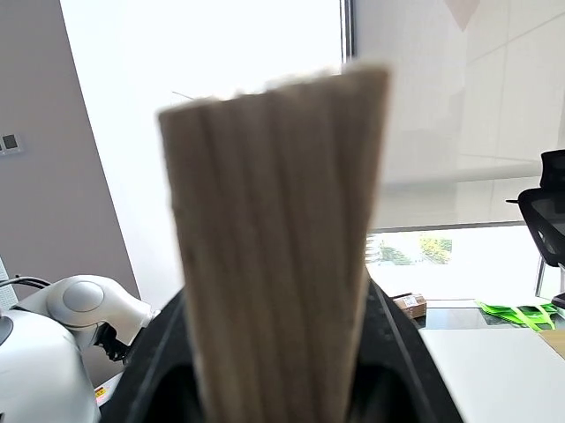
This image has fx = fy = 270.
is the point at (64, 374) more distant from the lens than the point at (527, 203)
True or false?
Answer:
False
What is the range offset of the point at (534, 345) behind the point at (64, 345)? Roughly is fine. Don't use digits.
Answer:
Twenty-four centimetres
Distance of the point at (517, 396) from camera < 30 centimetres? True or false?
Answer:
False
